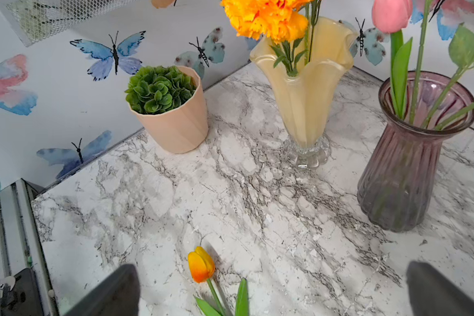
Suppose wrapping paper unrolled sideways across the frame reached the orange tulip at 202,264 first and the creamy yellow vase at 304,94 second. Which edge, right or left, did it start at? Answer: left
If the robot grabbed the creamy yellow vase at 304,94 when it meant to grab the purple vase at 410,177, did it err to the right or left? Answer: left
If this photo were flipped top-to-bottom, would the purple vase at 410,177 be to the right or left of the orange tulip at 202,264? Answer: right
